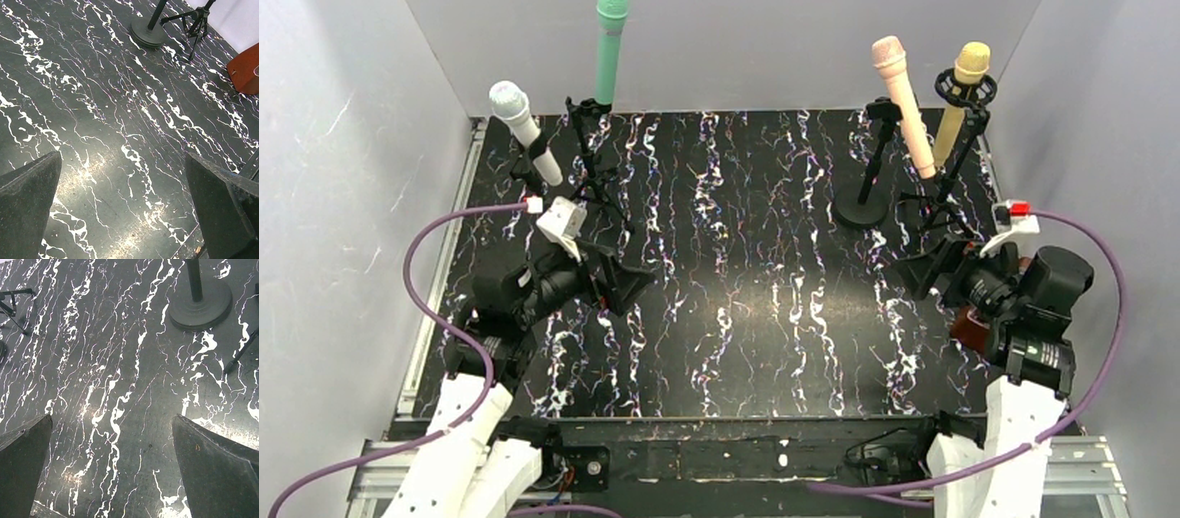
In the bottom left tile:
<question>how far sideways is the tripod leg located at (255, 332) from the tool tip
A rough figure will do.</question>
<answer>0.19 m to the right</answer>
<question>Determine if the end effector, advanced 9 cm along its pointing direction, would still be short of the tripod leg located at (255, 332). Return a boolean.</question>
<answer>True</answer>
